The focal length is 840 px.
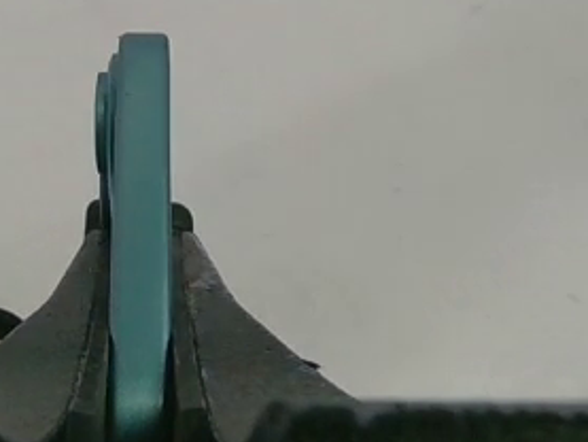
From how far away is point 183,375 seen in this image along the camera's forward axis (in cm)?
8.6

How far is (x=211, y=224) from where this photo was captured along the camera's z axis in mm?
416

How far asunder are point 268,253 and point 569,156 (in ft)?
0.649

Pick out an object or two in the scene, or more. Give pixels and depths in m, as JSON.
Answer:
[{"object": "phone", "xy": [143, 122], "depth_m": 0.120}]

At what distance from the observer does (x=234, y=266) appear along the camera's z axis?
16.06 inches

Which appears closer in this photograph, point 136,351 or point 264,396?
point 264,396

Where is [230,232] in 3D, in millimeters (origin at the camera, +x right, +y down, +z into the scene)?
(-32, 6, 417)

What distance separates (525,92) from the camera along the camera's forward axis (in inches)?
20.52

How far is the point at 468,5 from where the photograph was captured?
55.0cm

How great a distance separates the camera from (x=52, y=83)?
0.432 m

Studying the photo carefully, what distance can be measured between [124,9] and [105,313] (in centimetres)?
40.1

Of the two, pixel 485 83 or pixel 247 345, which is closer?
pixel 247 345

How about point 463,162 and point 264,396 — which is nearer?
point 264,396

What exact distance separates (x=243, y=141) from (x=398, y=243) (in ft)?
0.314

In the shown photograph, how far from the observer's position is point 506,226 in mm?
466

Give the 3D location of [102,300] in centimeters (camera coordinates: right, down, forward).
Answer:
(-2.5, 1.0, 10.6)

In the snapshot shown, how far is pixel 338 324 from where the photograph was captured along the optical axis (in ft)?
1.342

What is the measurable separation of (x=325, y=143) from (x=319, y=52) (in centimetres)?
6.6
